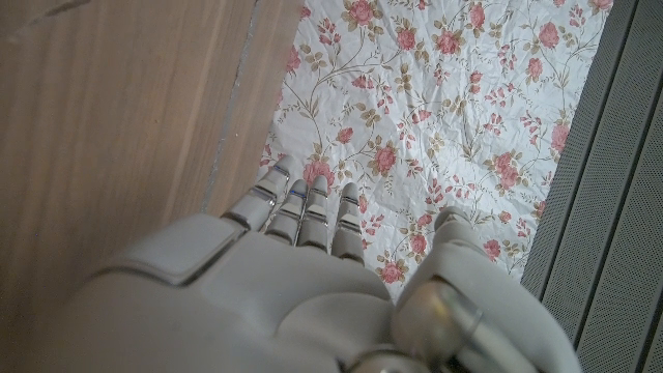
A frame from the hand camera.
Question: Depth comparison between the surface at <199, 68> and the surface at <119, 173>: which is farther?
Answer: surface at <199, 68>

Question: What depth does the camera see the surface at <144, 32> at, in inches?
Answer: 5.3

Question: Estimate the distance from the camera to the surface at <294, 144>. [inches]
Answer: 21.8

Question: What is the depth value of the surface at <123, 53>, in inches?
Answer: 4.9

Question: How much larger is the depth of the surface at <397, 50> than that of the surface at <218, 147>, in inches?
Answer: 11.6

